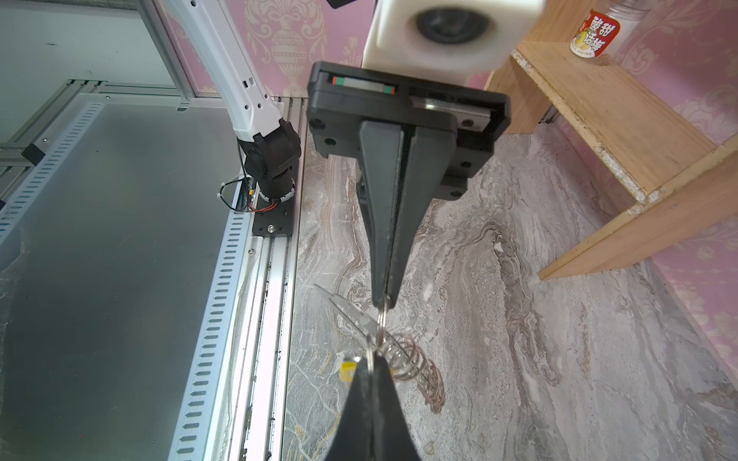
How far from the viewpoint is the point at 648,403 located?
39.0cm

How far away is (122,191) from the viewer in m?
0.490

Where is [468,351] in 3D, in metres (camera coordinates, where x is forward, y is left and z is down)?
(0.404, -0.152, 0.185)

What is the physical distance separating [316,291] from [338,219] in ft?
0.466

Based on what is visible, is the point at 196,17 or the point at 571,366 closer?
the point at 196,17

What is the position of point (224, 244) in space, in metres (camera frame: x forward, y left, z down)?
(0.456, 0.258, 0.034)

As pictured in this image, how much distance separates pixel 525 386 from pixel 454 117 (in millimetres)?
425

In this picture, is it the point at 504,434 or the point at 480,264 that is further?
the point at 480,264

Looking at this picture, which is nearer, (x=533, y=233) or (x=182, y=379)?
(x=182, y=379)

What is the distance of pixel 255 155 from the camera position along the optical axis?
0.402m

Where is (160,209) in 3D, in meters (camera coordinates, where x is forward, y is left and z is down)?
(0.479, 0.390, -0.026)

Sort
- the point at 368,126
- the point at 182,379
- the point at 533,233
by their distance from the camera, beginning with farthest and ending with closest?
the point at 533,233
the point at 182,379
the point at 368,126

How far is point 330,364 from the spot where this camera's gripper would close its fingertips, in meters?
0.320

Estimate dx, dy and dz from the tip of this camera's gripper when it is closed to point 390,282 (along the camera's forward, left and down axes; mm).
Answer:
(26, -10, -25)

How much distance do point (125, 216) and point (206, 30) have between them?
35.4 cm

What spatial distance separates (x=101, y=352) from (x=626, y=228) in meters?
0.729

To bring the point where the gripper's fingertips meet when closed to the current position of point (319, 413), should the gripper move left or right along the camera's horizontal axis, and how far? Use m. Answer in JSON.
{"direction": "left", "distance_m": 0.068}

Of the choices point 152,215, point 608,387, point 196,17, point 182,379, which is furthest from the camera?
point 152,215

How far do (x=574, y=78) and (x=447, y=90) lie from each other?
494mm

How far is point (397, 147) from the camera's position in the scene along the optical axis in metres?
0.119

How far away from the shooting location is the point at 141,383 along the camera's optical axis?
341mm

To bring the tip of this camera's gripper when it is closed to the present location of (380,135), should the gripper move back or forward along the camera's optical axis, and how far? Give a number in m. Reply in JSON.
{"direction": "forward", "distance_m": 0.024}

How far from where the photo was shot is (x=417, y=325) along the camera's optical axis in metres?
0.418

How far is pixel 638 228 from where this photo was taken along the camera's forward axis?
35.6 centimetres

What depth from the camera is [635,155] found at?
35.2 cm

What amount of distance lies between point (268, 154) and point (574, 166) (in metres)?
0.734

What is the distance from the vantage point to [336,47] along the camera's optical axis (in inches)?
24.47
